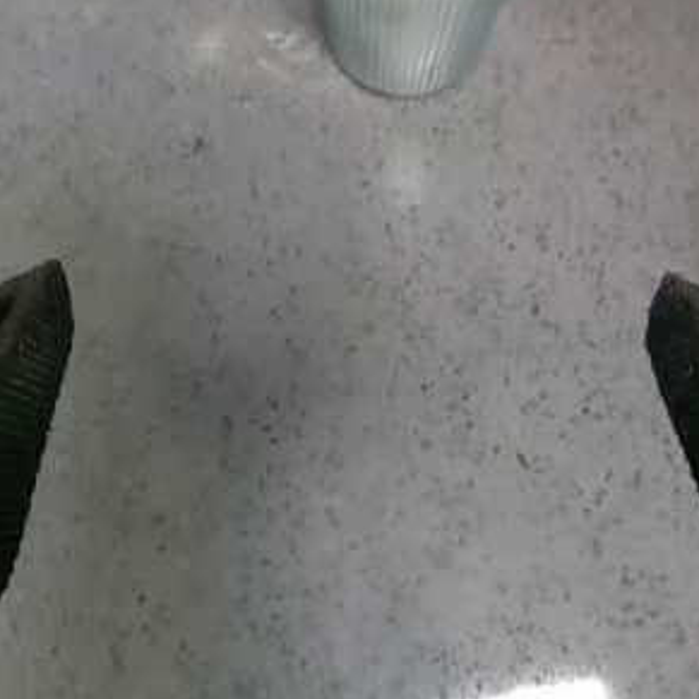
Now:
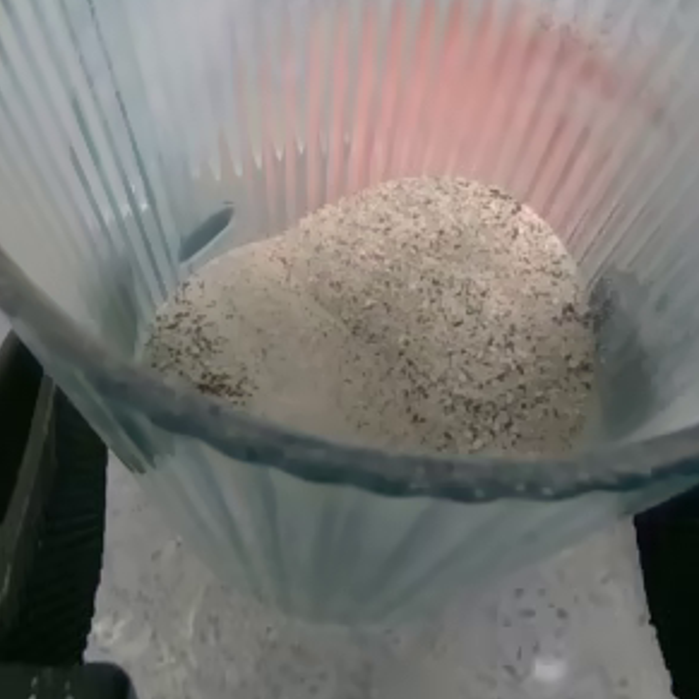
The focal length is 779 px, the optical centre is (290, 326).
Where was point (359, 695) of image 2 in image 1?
[491, 117]
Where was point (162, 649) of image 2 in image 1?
[328, 59]
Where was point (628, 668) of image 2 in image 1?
out of view
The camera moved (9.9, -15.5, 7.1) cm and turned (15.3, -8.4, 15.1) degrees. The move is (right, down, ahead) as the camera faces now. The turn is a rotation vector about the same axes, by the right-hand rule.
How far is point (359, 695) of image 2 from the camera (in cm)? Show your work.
Same point in image 1: (491, 117)
Lens distortion: small
Corrected for the turn = (491, 117) rotated by (-15.3, 8.4, -15.1) degrees = (570, 264)
Shift in y = 264 - 695 = -431 px
Pixels from centre = 264 - 326 = -62 px
Depth = (focal length · move down - pixels from centre · move ahead) / shift = (779 · (-15.5) - (-62) · 7.1) / (-431) = (-12074.5 - (-440.2)) / (-431) = -11634.3 / (-431) = 27.0 cm
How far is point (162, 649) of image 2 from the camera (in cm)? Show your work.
Same point in image 1: (328, 59)
Lens distortion: small
Corrected for the turn = (328, 59) rotated by (-15.3, 8.4, -15.1) degrees = (396, 258)
Shift in y = 258 - 649 = -391 px
Pixels from centre = 258 - 326 = -68 px
Depth = (focal length · move down - pixels from centre · move ahead) / shift = (779 · (-15.5) - (-68) · 7.1) / (-391) = (-12074.5 - (-482.8)) / (-391) = -11591.7 / (-391) = 29.6 cm
